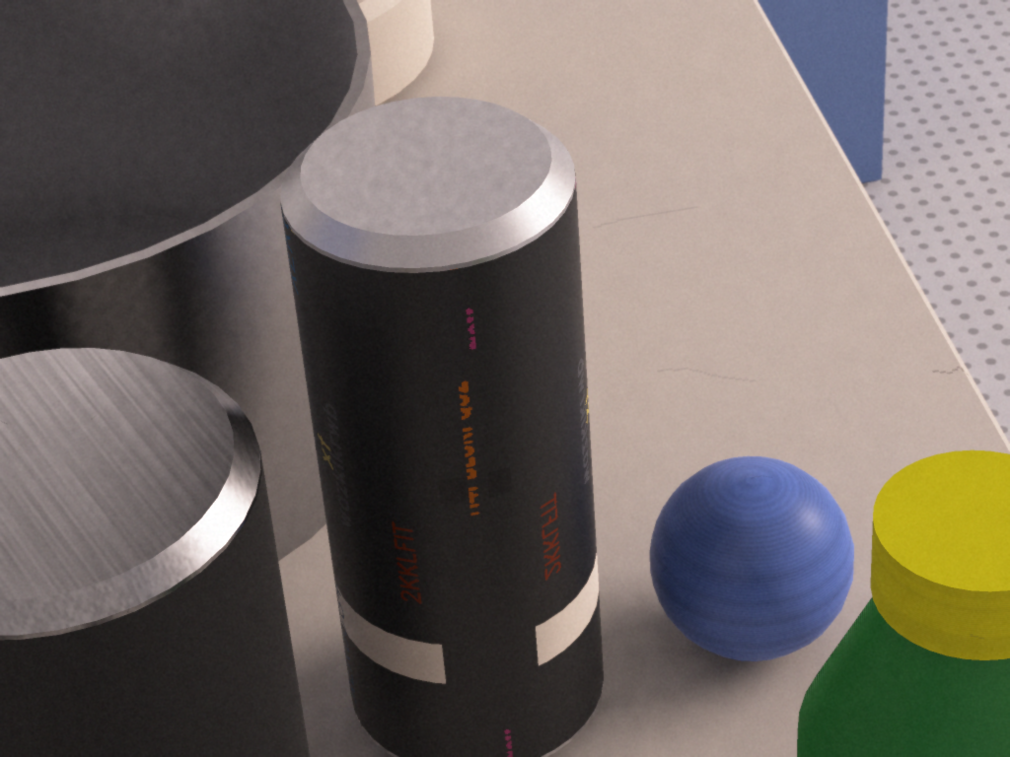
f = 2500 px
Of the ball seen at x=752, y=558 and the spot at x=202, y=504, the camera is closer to the spot at x=202, y=504.
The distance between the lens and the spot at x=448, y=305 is 43.2 centimetres.
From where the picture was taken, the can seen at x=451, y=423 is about 44.8 centimetres away.
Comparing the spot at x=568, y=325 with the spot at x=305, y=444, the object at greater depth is the spot at x=305, y=444.
